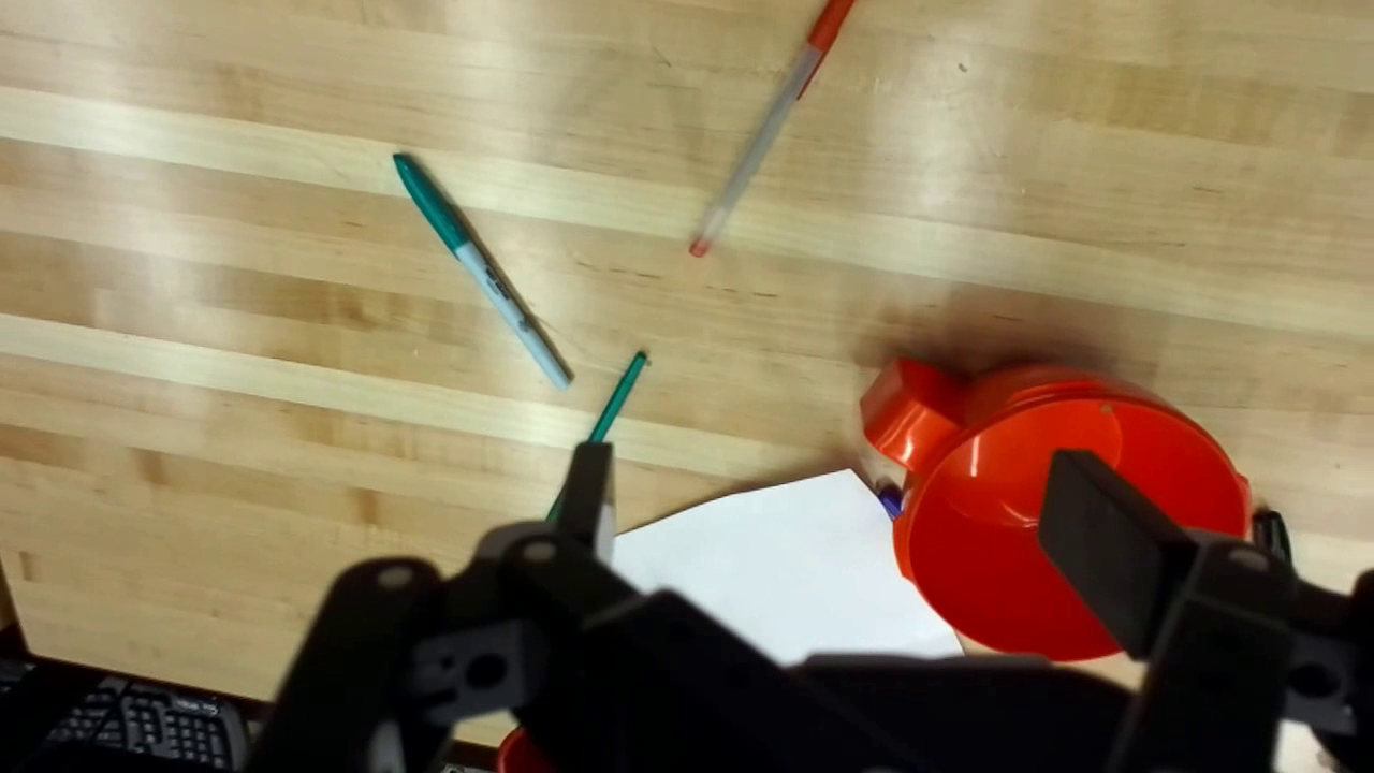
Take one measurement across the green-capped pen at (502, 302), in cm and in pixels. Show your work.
Real size: about 14.6 cm
Edge pixels: (396, 153), (565, 389)
Size in pixels = sqrt((565 - 396)^2 + (389 - 153)^2) = 290 px
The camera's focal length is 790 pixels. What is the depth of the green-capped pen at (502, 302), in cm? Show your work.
Depth = focal length * real size / size in pixels = 790 * 14.6 / 290 = 39.8 cm
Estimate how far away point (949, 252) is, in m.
0.381
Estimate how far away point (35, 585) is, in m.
0.562
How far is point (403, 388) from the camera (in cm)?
45.2
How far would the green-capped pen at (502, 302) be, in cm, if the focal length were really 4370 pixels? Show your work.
Depth = focal length * real size / size in pixels = 4370 * 14.6 / 290 = 220.0 cm
